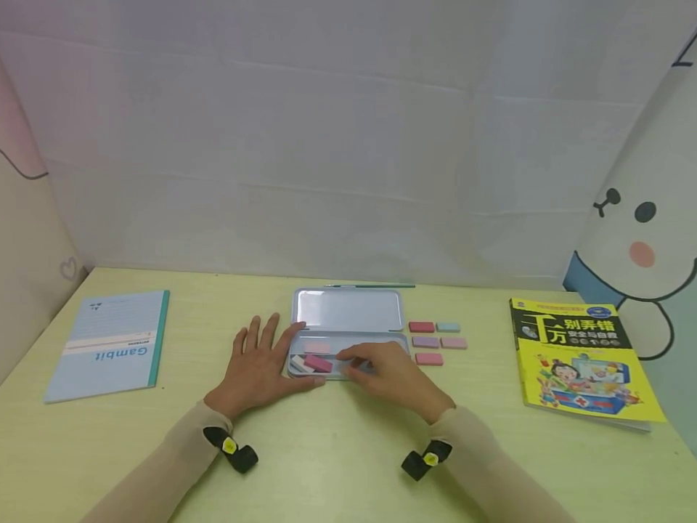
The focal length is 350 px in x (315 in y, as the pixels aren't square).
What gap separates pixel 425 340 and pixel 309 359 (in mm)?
208

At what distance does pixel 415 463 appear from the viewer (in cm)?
42.8

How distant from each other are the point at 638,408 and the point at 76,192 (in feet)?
3.145

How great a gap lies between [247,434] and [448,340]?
364 millimetres

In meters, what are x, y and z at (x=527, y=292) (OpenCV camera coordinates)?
(0.364, 0.069, 0.725)

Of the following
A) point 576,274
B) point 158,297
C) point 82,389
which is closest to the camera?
point 82,389

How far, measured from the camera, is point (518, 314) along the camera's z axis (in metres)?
0.672

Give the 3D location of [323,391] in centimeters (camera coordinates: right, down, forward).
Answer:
(-3.9, 21.7, 52.0)

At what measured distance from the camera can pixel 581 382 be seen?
0.560 m

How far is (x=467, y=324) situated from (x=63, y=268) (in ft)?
2.425

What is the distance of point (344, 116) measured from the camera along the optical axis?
492 mm

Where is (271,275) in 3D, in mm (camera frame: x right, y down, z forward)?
(-158, 30, 698)

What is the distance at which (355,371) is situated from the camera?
0.483 meters

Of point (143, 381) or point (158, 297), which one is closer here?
point (143, 381)

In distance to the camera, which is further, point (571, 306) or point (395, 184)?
point (571, 306)

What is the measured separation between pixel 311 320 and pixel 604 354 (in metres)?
0.488

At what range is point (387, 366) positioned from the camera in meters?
0.448

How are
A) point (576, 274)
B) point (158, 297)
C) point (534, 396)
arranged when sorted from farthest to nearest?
point (576, 274) → point (158, 297) → point (534, 396)

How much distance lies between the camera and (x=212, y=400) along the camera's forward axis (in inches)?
17.67

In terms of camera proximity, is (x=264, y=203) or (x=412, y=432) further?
(x=264, y=203)

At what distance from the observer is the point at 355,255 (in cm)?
66.4

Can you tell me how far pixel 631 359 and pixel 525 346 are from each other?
14.6cm

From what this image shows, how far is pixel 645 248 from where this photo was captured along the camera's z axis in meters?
0.603
